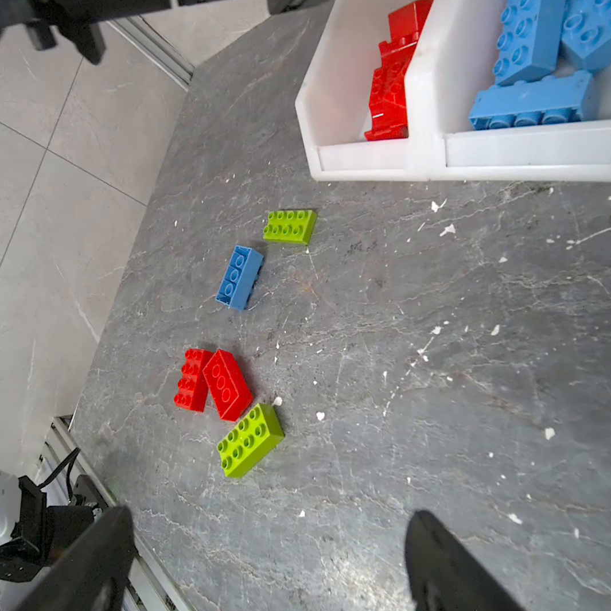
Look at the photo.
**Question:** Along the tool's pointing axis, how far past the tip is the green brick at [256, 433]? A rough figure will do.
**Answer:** roughly 19 centimetres

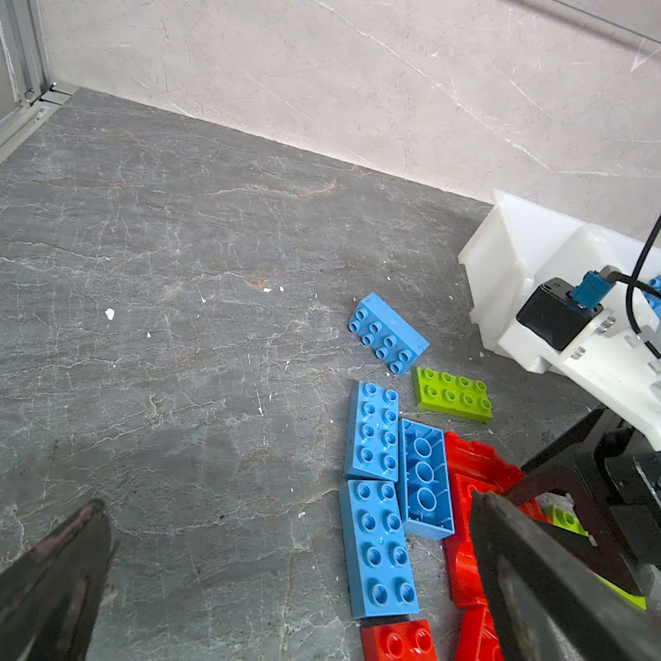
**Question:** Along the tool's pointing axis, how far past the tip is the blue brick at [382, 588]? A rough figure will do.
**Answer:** roughly 5 centimetres

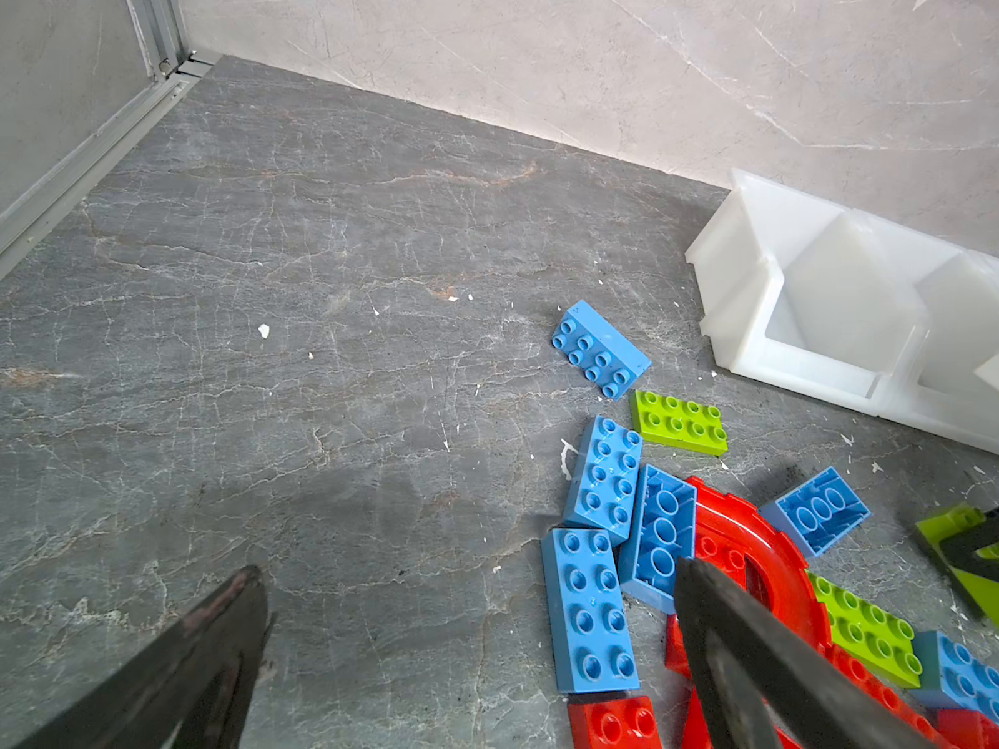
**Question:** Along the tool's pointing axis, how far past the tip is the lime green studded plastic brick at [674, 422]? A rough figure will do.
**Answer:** roughly 17 centimetres

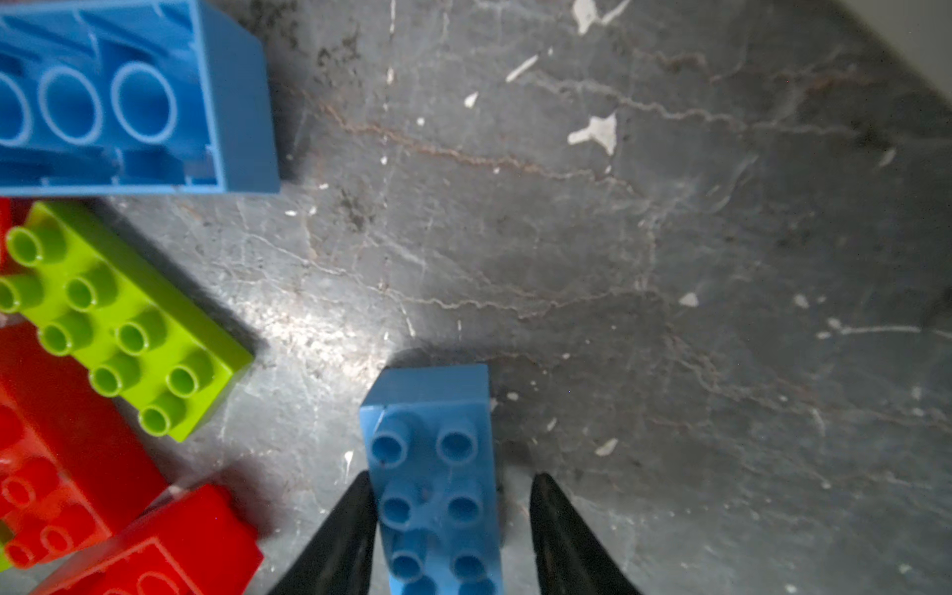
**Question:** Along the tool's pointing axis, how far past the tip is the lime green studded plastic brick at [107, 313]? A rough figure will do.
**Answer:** roughly 2 centimetres

